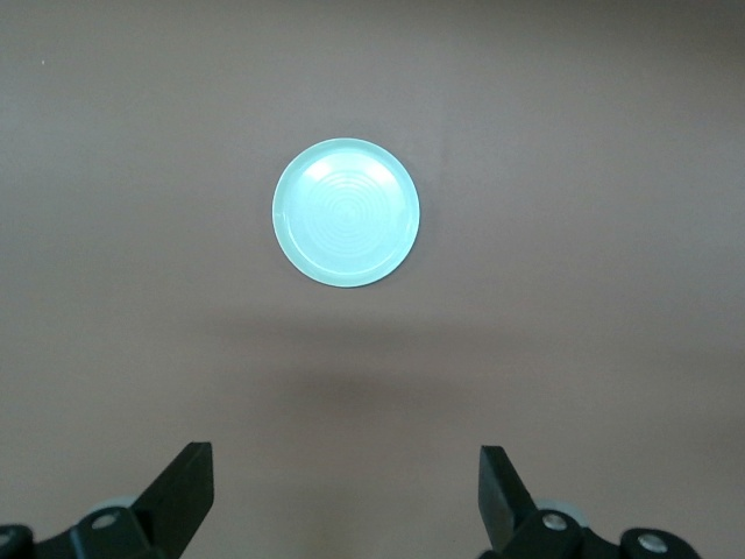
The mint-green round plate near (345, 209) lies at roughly 0.58 metres from the camera.
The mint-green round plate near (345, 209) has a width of 0.19 metres.
